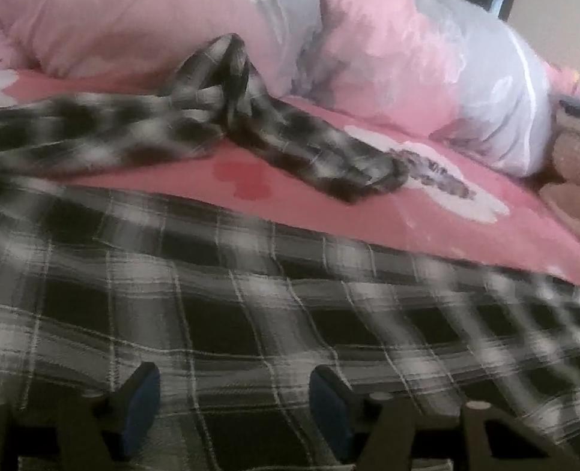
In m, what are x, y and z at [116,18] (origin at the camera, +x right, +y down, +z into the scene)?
(-0.179, -0.238, 0.424)

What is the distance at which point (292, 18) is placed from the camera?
21.72 inches

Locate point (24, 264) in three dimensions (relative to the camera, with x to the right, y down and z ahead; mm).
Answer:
(-117, 12, 177)

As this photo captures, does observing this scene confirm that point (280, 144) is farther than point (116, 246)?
Yes

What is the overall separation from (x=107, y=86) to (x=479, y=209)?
0.462 meters

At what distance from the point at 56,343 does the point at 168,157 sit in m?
0.225

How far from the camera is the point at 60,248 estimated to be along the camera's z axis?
7.83 inches

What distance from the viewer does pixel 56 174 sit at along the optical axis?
268 millimetres

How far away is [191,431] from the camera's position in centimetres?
14.1

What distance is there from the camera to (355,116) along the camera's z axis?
671 mm

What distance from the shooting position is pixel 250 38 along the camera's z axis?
52.2cm

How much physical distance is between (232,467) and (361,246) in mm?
187

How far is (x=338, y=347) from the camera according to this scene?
20.5cm

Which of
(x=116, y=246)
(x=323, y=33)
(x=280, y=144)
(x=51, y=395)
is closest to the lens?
(x=51, y=395)

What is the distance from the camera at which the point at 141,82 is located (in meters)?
0.478

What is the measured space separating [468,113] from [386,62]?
169 mm

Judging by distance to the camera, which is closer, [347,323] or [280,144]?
[347,323]

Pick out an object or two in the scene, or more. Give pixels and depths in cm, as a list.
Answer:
- pink bedsheet (499, 244): 44.8 cm
- black-and-white plaid shirt (109, 293): 18.4 cm
